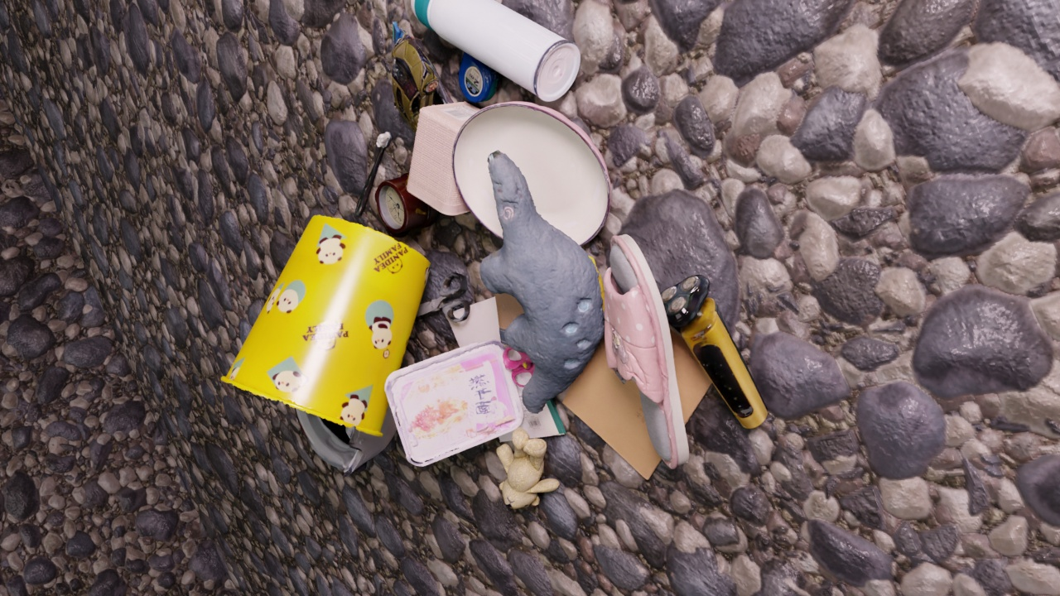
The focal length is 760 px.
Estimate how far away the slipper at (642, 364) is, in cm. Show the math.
Edge pixels: (629, 235), (664, 462)
Real span across the view: about 24.6 cm
Span in pixels = sqrt((664 - 629)^2 + (462 - 235)^2) = 230 px
Distance from the camera = focal length * real span / span in pixels = 760 * 24.6 / 230 = 81.3 cm
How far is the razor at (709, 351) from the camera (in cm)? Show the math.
Edge pixels: (683, 279), (750, 429)
Real span across the view: about 16.8 cm
Span in pixels = sqrt((750 - 683)^2 + (429 - 279)^2) = 164 px
Distance from the camera = focal length * real span / span in pixels = 760 * 16.8 / 164 = 77.9 cm
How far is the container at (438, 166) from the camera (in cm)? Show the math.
Edge pixels: (454, 102), (443, 215)
Real span across the view: about 14.0 cm
Span in pixels = sqrt((454 - 443)^2 + (215 - 102)^2) = 114 px
Distance from the camera = focal length * real span / span in pixels = 760 * 14.0 / 114 = 93.3 cm
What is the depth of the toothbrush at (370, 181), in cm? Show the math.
Edge pixels: (387, 131), (354, 216)
Real span across the view: about 13.8 cm
Span in pixels = sqrt((387 - 354)^2 + (216 - 131)^2) = 91 px
Distance from the camera = focal length * real span / span in pixels = 760 * 13.8 / 91 = 115.3 cm
